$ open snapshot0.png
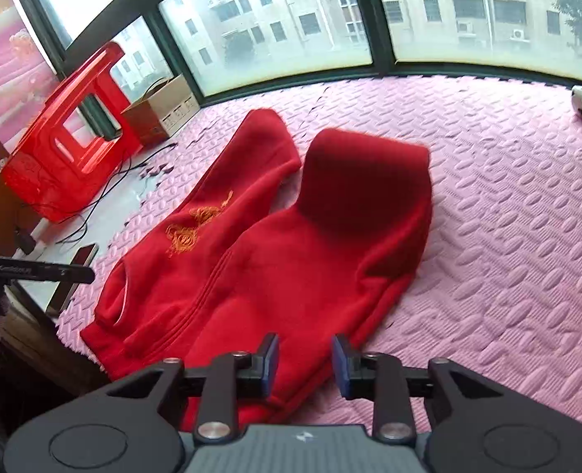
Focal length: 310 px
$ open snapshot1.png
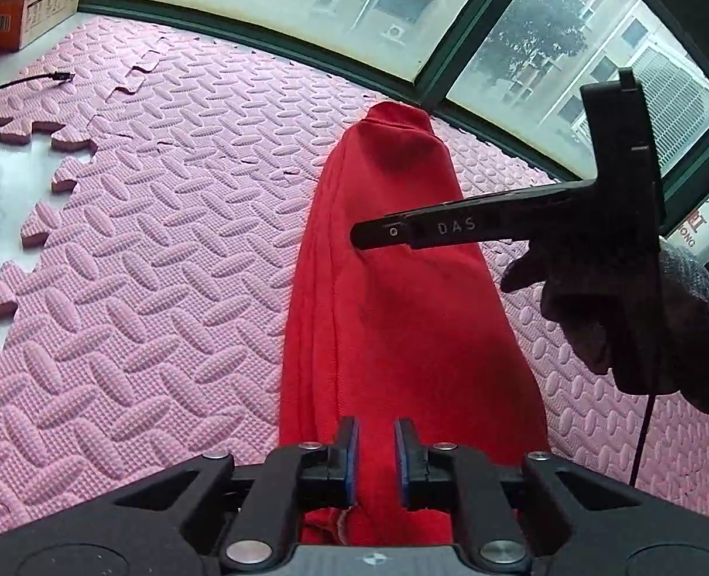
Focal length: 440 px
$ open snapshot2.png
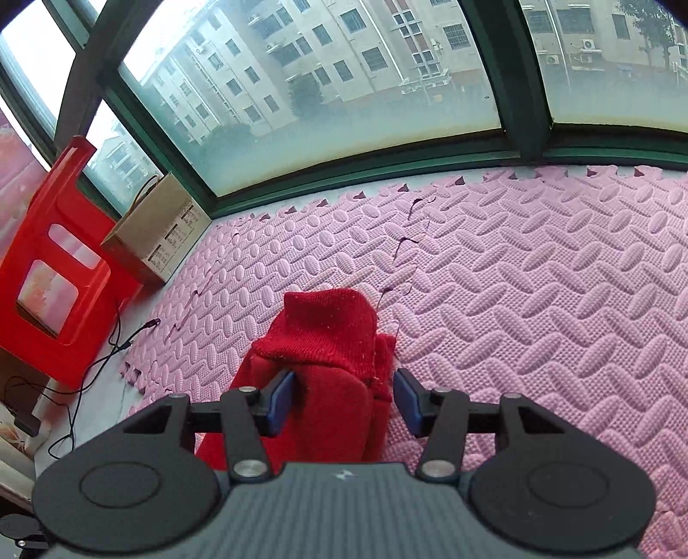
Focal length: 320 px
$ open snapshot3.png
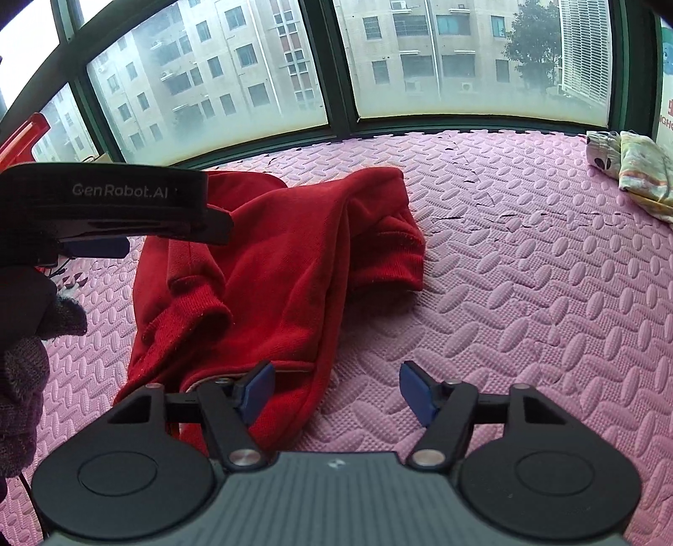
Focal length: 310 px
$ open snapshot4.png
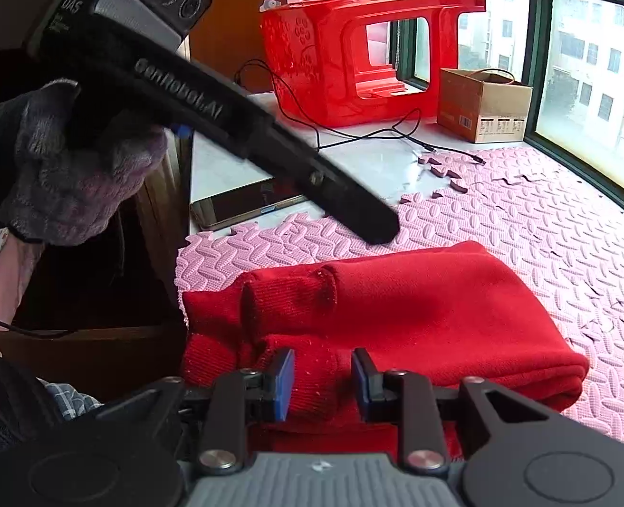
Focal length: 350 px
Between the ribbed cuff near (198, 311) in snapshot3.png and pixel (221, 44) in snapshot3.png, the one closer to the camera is the ribbed cuff near (198, 311) in snapshot3.png.
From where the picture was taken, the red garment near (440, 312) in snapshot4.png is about 195 mm away.
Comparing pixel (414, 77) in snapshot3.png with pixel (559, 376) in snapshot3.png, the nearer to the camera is pixel (559, 376) in snapshot3.png.
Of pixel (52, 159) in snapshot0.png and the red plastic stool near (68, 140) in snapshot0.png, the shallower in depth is pixel (52, 159) in snapshot0.png.
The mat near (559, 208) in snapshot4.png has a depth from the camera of 447 mm.
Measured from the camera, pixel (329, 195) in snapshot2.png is 408 mm away.
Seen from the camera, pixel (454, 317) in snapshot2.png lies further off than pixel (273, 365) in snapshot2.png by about 46 mm.
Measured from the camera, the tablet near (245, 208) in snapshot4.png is 454 mm away.
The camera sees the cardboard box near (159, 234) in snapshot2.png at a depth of 512 mm.
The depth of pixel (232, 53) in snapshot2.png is 326 mm.
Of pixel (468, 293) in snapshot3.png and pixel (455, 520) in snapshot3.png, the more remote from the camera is pixel (468, 293) in snapshot3.png.
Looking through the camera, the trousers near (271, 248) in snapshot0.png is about 302 mm away.
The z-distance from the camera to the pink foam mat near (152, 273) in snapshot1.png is 238 mm.
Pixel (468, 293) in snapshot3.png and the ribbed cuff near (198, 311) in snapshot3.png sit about 185 mm from each other.
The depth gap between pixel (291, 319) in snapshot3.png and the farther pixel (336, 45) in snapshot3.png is 226 mm.
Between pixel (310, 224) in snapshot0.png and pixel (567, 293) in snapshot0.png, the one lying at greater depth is pixel (310, 224) in snapshot0.png.
